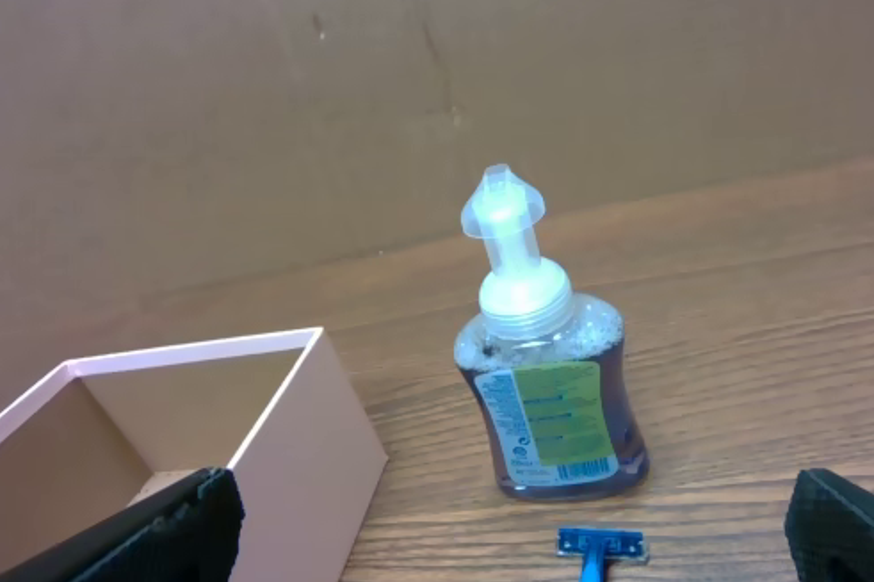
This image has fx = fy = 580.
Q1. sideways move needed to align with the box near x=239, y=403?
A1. Left 16.6 cm.

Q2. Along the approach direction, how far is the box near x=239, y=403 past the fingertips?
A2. Approx. 22.2 cm.

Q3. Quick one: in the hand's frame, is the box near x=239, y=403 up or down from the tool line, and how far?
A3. Down 14.0 cm.

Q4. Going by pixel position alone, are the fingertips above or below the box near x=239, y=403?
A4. Below.

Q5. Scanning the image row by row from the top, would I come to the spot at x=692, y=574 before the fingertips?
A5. No.

